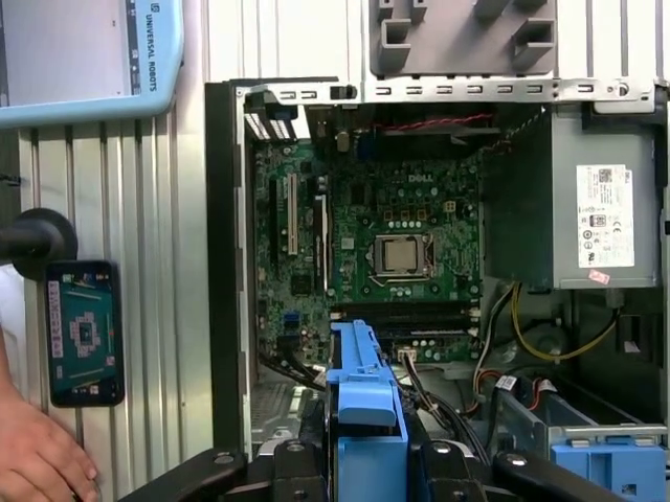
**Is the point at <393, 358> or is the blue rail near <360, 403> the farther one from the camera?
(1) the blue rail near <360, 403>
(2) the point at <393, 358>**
(2) the point at <393, 358>

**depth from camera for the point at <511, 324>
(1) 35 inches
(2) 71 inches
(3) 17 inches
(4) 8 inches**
(3) 17 inches

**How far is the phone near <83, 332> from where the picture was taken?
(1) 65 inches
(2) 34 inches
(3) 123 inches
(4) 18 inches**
(4) 18 inches

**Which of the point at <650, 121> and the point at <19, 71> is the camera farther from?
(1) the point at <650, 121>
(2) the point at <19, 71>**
(2) the point at <19, 71>

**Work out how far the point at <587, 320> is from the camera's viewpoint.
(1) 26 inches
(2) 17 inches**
(2) 17 inches

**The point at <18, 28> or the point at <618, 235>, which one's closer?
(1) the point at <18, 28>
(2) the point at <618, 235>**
(2) the point at <618, 235>

